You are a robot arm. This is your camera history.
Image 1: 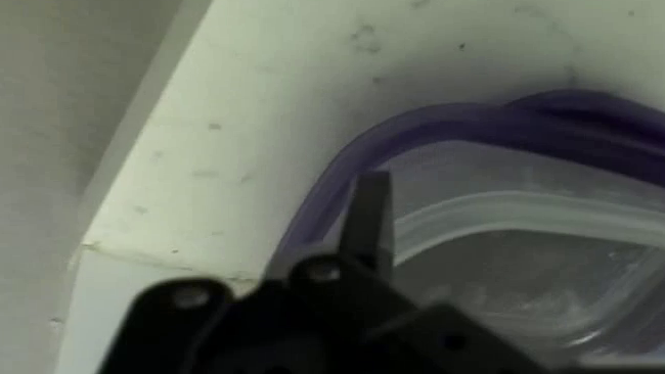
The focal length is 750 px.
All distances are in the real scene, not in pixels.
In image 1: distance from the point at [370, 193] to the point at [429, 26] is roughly 127 mm
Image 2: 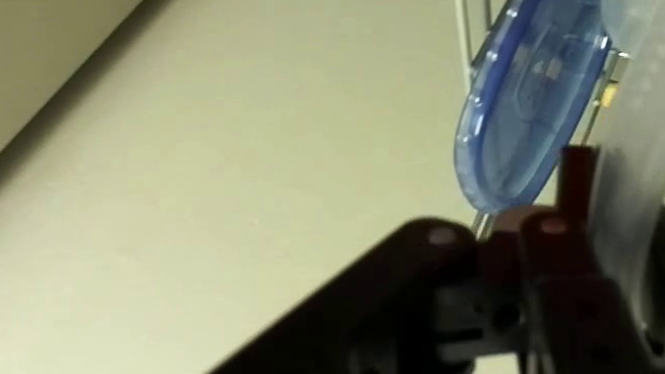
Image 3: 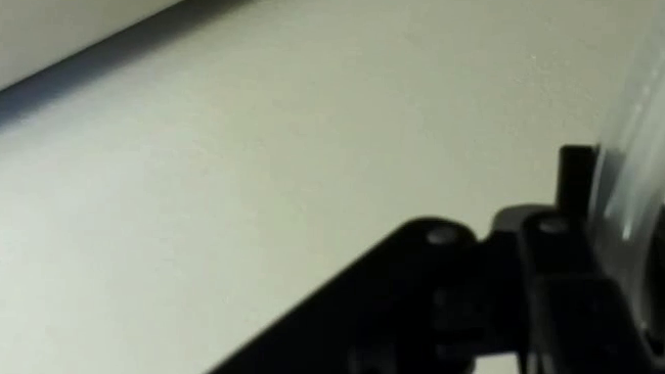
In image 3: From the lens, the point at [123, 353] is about 592 mm away.
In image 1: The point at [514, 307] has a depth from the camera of 334 mm.
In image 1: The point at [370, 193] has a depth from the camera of 144 mm.
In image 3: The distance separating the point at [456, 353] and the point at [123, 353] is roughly 506 mm.
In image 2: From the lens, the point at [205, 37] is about 898 mm away.
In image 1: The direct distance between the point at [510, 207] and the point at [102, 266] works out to 190 mm.
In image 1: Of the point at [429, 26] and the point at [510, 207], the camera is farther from the point at [429, 26].
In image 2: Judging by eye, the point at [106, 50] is 906 mm from the camera.
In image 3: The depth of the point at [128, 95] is 751 mm.
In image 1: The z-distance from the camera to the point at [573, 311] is 337 mm.
